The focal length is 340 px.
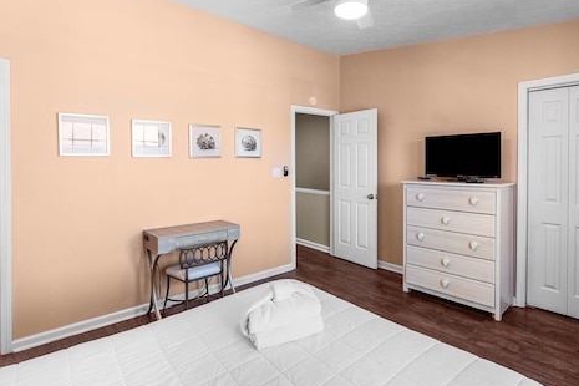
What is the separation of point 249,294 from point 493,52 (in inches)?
125

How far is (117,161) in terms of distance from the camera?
9.49 ft

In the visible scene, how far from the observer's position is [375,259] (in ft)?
13.8

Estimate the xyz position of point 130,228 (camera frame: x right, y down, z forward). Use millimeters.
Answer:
(-1316, 286, 2999)

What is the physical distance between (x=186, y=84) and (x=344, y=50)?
2058mm

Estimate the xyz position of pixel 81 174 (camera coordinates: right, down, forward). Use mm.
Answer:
(-1577, -149, 2747)

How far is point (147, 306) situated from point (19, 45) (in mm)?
2214

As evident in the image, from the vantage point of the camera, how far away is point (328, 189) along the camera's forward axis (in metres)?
5.04

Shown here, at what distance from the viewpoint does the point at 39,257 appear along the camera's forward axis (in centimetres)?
263

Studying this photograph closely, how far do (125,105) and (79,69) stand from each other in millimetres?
391

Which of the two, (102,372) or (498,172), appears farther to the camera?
(498,172)

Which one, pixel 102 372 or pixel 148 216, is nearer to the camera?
pixel 102 372

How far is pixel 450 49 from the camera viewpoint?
3410 millimetres

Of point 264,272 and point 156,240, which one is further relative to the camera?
point 264,272

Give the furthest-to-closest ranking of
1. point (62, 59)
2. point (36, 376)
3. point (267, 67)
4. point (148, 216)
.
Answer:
point (267, 67)
point (148, 216)
point (62, 59)
point (36, 376)

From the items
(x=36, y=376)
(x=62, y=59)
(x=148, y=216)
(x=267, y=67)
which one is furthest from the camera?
(x=267, y=67)

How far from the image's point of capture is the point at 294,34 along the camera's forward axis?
11.9 ft

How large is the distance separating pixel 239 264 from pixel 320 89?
234 cm

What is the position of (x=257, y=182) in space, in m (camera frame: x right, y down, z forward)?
(-0.34, -0.13, 3.79)

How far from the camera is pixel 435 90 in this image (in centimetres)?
357

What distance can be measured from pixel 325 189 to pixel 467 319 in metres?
2.67

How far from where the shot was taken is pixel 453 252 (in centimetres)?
311

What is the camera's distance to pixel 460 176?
3.21 m
